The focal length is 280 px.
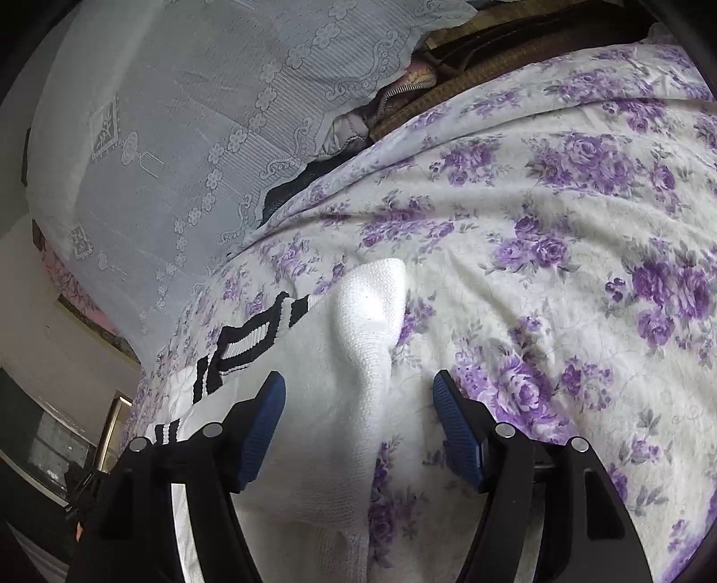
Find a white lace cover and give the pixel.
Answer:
(179, 135)

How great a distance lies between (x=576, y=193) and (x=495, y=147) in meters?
0.076

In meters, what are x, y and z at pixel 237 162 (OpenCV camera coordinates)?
(-0.260, -0.303, 0.487)

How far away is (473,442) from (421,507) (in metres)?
0.042

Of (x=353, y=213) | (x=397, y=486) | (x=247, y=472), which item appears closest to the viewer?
(x=247, y=472)

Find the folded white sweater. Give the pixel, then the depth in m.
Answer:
(354, 386), 0.123 m

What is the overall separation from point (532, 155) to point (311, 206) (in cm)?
25.8

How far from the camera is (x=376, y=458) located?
0.106 meters

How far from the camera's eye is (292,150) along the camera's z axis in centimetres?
47.4

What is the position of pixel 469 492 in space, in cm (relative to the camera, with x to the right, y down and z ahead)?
(3.9, 6.6, 7.6)

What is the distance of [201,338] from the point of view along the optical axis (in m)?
0.398

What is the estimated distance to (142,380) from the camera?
0.820 m

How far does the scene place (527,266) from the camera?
0.378ft

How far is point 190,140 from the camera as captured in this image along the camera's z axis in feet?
1.436

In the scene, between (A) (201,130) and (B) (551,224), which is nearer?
(B) (551,224)

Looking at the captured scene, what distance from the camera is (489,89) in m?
0.175

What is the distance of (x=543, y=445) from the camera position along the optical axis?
0.066 m

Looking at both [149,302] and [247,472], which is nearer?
[247,472]

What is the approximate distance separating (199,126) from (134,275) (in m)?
0.551

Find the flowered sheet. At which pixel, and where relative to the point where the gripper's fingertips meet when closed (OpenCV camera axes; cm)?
(583, 269), offset (9.6, -5.2, -3.9)
